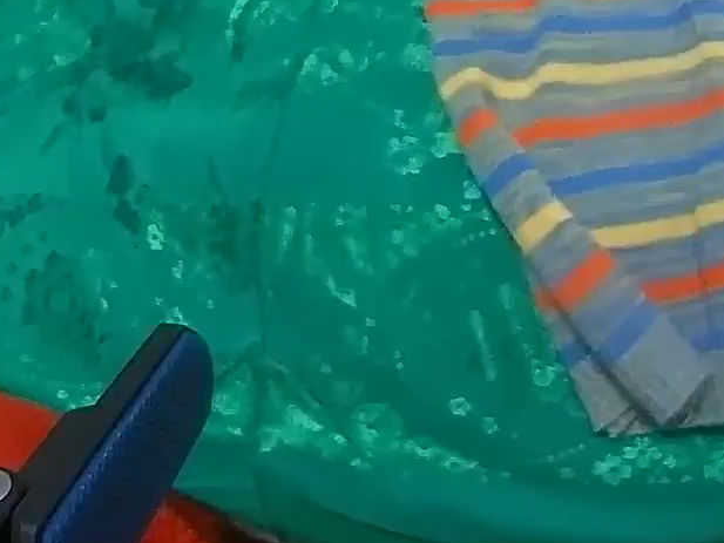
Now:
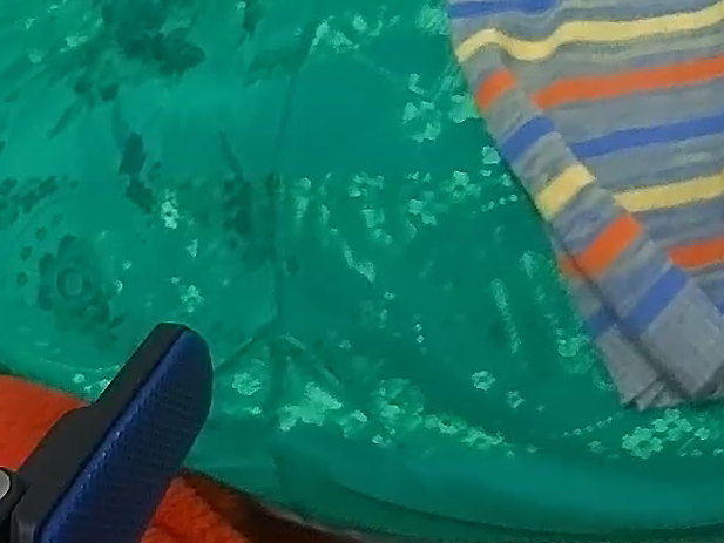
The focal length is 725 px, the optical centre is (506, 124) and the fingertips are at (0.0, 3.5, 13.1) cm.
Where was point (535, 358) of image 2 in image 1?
[511, 387]
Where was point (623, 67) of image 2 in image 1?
[602, 108]
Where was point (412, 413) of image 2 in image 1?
[390, 437]
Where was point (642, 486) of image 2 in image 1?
[612, 511]
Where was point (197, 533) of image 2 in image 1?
out of view
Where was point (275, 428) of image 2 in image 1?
[256, 449]
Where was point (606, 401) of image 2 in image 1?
[578, 429]
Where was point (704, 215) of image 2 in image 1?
[677, 252]
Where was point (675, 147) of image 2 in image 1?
[650, 186]
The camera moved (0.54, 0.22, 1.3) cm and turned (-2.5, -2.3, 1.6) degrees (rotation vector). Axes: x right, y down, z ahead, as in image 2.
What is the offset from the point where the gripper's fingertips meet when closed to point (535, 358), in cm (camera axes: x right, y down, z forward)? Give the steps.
Same point in image 1: (511, 387)
Lens distortion: too large to triangulate
Depth by eye ≈ 31.0 cm
Right of the camera ≈ 1.3 cm
Down from the camera ≈ 10.4 cm
From the fingertips = (right, down, depth) − fingertips = (1.3, 10.4, 31.0) − (0.0, 3.5, 13.1) = (1.3, 6.9, 17.9) cm
If I closed now, would that point be between the fingertips? no
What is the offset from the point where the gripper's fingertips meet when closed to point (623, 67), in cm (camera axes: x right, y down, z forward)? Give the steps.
Same point in image 1: (602, 108)
Lens distortion: small
Corrected for the turn = (602, 108) rotated by (2.5, 2.3, -1.6) degrees = (631, 73)
Shift in x = 631 − 623 = 8 px, too small to triangulate
Depth by eye ≈ 35.7 cm
Right of the camera = (x − centre x) × depth / focal length = (623 − 506) × 35.7 / 725 = 5.8 cm
Down from the camera = (y − centre y) × depth / focal length = (67 − 124) × 35.7 / 725 = -2.8 cm
From the fingertips = (right, down, depth) − fingertips = (5.8, -2.8, 35.7) − (0.0, 3.5, 13.1) = (5.8, -6.3, 22.6) cm
If I closed now, would that point be between the fingertips? no
